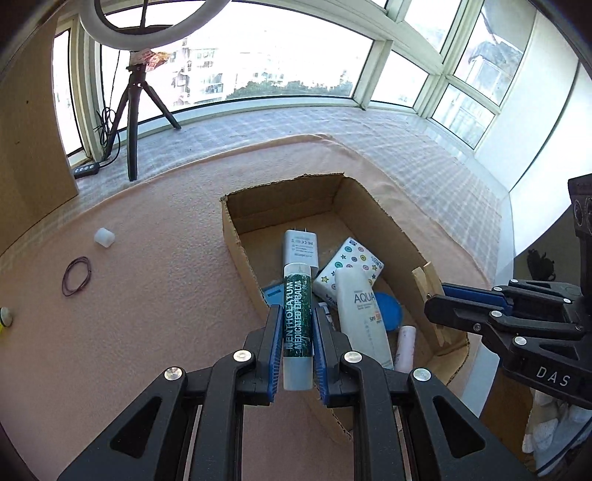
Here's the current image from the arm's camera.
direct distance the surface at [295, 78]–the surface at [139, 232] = 62.8 centimeters
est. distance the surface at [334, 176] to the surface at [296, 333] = 21.8 centimeters
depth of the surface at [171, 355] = 17.2 centimeters
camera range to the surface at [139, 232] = 23.6 centimeters
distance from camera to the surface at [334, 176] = 27.3 centimeters
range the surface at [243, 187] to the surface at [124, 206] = 18.3 centimeters
